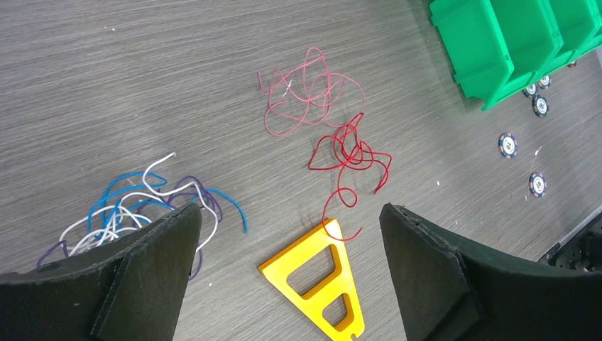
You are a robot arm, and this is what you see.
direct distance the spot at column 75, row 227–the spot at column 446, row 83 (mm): 476
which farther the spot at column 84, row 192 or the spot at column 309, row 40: spot at column 309, row 40
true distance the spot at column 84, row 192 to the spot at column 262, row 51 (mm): 222
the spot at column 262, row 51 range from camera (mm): 339
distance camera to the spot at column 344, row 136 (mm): 366
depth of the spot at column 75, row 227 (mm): 258
